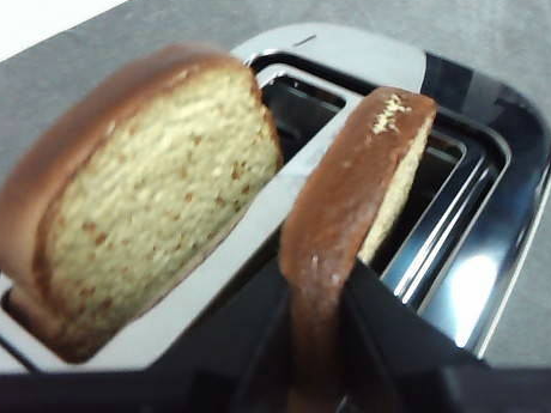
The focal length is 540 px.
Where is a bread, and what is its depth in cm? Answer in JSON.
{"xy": [140, 178], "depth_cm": 16.7}
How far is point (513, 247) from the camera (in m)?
0.179
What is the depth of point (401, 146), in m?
0.119
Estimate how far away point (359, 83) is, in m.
0.237
